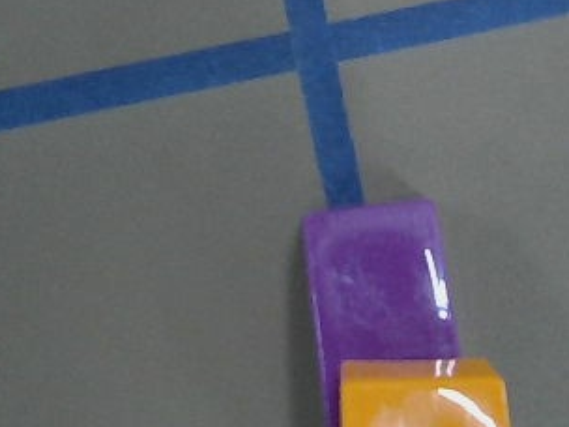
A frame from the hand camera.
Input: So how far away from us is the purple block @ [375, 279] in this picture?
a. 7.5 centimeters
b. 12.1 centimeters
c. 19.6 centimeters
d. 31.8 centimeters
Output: c. 19.6 centimeters
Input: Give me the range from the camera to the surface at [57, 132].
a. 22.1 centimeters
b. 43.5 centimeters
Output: a. 22.1 centimeters
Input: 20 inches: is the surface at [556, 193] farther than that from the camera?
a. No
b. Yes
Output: a. No
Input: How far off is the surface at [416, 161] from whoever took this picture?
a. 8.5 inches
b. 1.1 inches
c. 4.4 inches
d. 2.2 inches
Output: a. 8.5 inches
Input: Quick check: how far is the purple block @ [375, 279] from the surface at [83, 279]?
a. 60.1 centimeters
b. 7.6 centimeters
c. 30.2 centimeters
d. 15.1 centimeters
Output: b. 7.6 centimeters
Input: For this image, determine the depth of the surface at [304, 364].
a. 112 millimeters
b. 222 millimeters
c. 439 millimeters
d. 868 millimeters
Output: b. 222 millimeters
